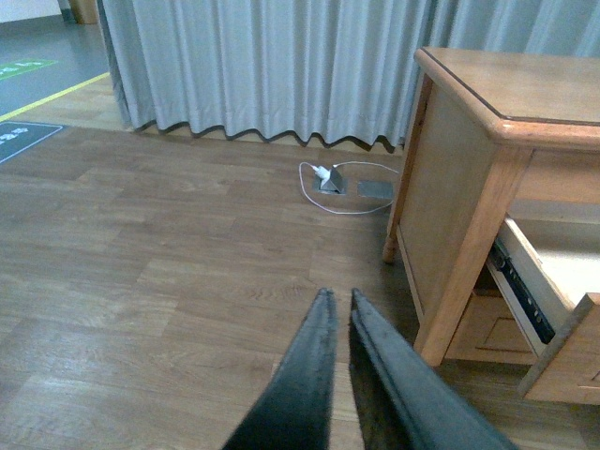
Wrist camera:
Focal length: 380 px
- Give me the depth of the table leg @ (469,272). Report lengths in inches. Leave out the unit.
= 19.4
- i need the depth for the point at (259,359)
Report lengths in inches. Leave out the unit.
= 29.3
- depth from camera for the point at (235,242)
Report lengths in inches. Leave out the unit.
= 41.2
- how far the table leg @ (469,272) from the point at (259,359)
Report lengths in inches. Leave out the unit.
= 17.4
